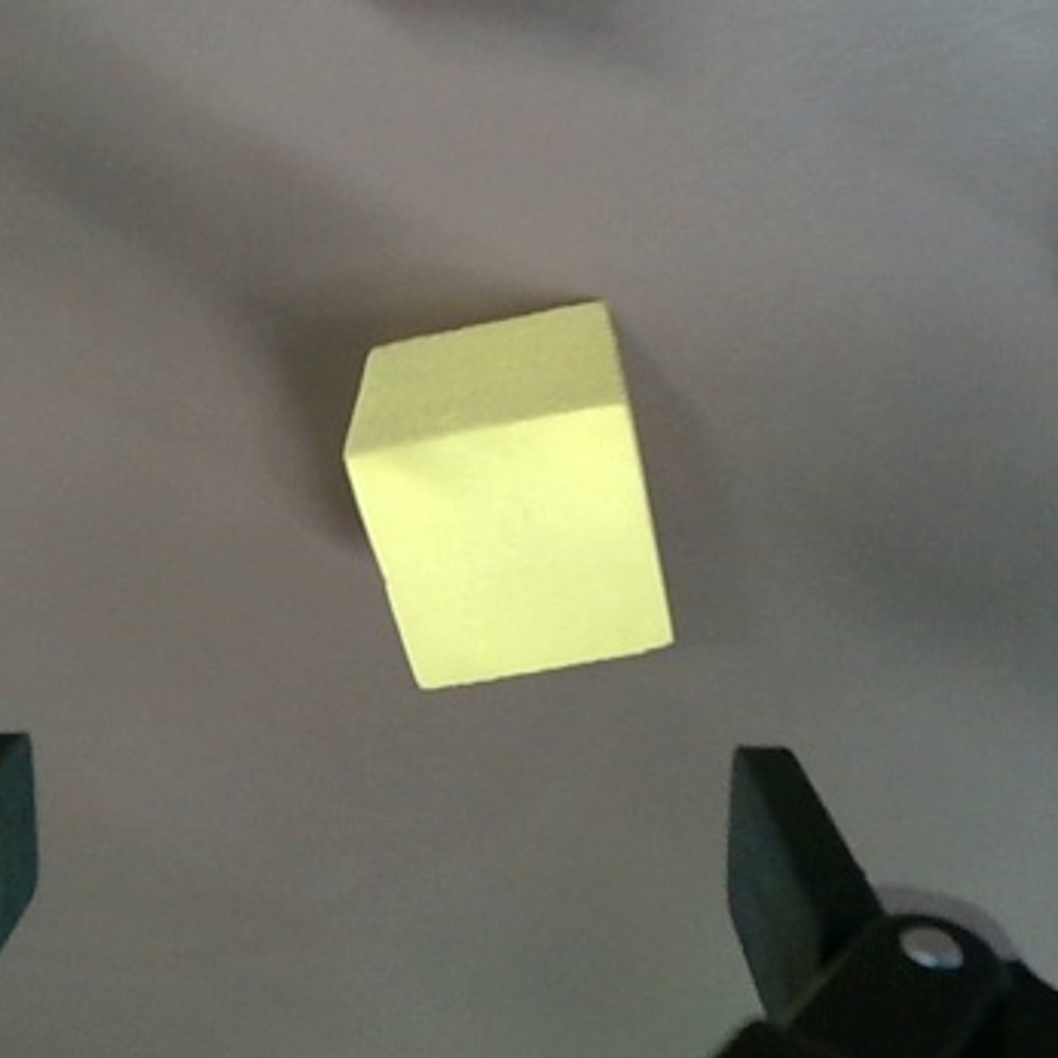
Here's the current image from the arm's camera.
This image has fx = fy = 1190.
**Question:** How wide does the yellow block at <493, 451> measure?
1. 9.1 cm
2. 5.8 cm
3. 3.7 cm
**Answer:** 2

